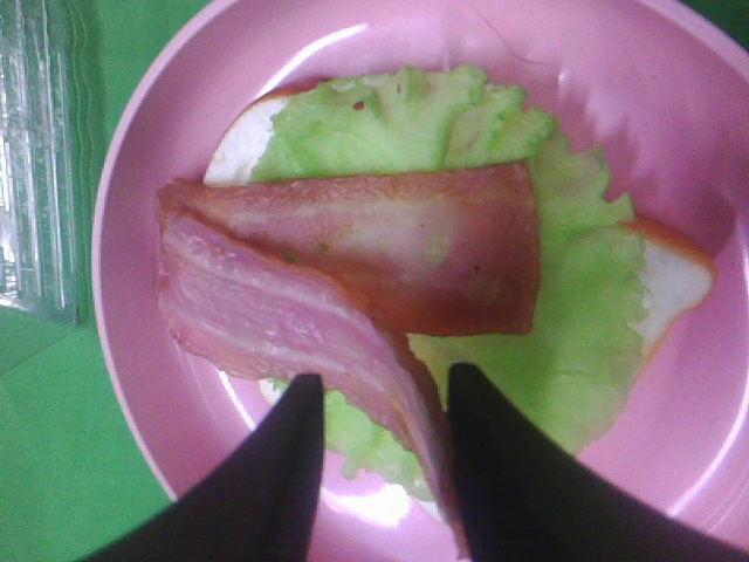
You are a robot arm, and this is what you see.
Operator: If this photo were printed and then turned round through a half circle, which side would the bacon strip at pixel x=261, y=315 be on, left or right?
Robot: right
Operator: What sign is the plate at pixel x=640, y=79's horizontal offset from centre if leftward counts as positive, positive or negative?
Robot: negative
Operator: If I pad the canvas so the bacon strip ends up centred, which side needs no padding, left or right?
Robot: right
